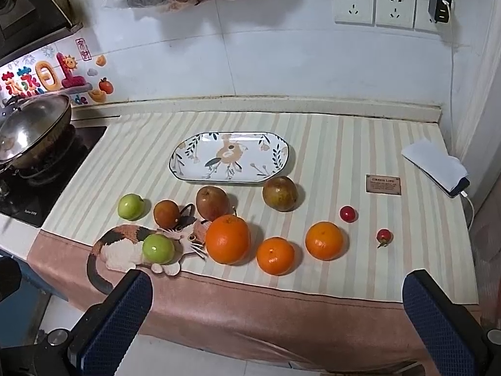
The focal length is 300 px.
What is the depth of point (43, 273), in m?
0.540
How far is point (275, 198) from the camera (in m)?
0.549
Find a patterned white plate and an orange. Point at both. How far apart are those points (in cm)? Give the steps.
Patterned white plate: at (215, 156), depth ≈ 68.8 cm
Orange: at (275, 251), depth ≈ 47.3 cm
Offset across the image ≈ 22.1 cm
Depth offset = 68.8 - 47.3 = 21.5 cm
Distance = √(offset across the image² + depth offset²) = √(22.1² + 21.5²) = 30.8 cm
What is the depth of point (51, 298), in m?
1.262
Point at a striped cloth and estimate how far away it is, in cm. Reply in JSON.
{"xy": [334, 152], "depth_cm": 67.0}
